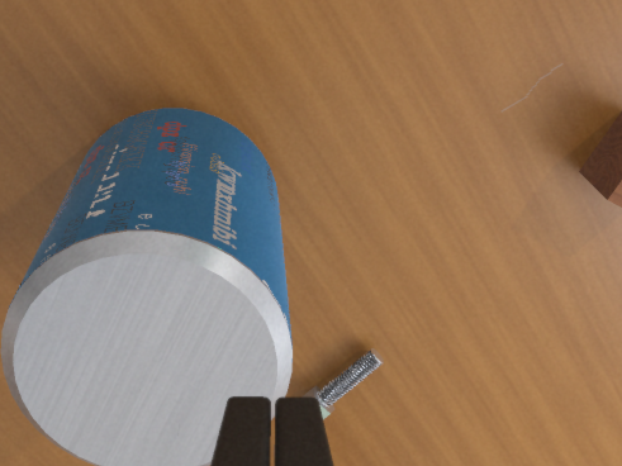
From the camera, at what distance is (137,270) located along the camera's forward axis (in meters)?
0.198

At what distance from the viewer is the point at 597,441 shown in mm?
371

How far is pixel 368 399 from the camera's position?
0.353 meters

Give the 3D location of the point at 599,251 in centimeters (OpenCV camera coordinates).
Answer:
(11.2, 0.7, 33.1)

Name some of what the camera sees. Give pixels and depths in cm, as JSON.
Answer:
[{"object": "bolt", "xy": [345, 381], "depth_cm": 33.8}, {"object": "can", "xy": [153, 296], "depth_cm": 20.2}]

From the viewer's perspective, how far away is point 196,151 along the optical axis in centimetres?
25.4

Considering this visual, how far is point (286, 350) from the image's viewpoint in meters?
0.214

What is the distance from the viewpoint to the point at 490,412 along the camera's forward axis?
361 millimetres

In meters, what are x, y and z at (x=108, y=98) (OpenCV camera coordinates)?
(-0.071, -0.047, 0.292)

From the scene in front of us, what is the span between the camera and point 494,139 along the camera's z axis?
12.15 inches

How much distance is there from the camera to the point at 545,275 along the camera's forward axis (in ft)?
1.096
